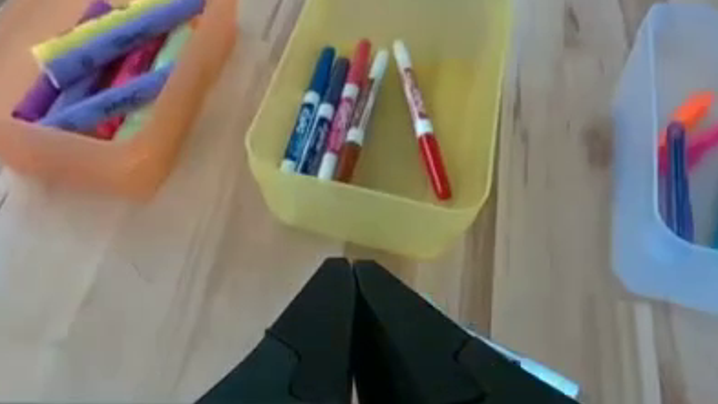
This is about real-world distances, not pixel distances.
**Question:** Please compute the straight-line distance between pixel (360, 211) and pixel (472, 147).
**Answer:** about 11.1 cm

**Question:** What's the camera depth reading for pixel (634, 245)?
**Answer:** about 32.5 cm

**Question:** From the camera, how far is pixel (360, 211)?
**Answer:** about 31.0 cm

**Question:** i need the depth for pixel (472, 147)
**Answer:** about 38.6 cm

**Question:** Check whether the distance from the camera to pixel (209, 282) is below 20 cm. (yes/no)
**Answer:** no

